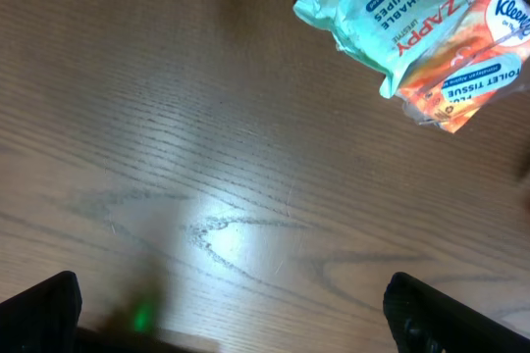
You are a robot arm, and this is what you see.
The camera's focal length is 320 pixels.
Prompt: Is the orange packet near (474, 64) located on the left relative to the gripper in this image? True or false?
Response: False.

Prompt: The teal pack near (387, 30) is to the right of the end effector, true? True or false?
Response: True.

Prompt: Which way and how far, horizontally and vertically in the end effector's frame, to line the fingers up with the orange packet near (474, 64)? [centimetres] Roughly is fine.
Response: 14 centimetres right, 5 centimetres up.

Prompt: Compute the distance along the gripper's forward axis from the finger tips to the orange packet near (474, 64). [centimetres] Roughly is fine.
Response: ~12 centimetres.

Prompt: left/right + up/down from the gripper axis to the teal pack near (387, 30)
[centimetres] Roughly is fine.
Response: 8 centimetres right, 7 centimetres up.

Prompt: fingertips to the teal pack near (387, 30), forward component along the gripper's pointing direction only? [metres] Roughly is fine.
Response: ~0.12 metres.

